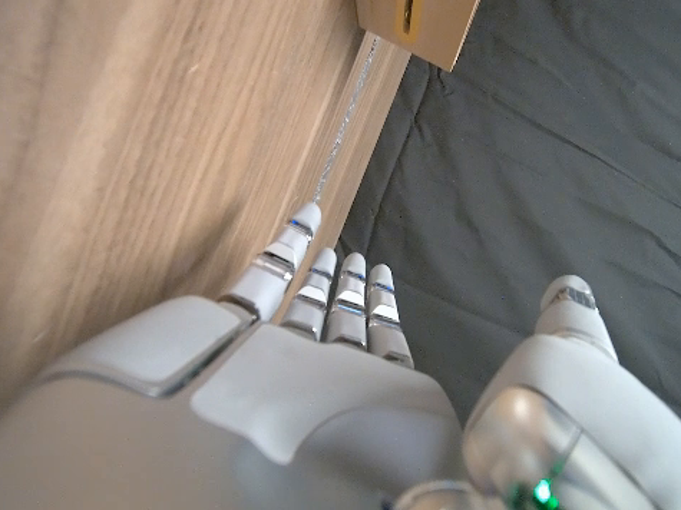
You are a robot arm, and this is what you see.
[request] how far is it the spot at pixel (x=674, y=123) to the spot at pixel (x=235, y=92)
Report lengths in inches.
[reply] Just about 35.6 inches.
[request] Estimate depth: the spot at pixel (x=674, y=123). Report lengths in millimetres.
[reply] About 597 millimetres from the camera.
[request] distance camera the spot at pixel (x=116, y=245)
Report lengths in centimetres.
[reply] It's 13.4 centimetres away.
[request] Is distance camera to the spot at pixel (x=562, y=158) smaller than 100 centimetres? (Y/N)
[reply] Y
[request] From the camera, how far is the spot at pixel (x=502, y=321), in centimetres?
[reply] Close to 60.0 centimetres.
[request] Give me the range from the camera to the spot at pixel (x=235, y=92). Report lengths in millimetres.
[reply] Looks like 164 millimetres.
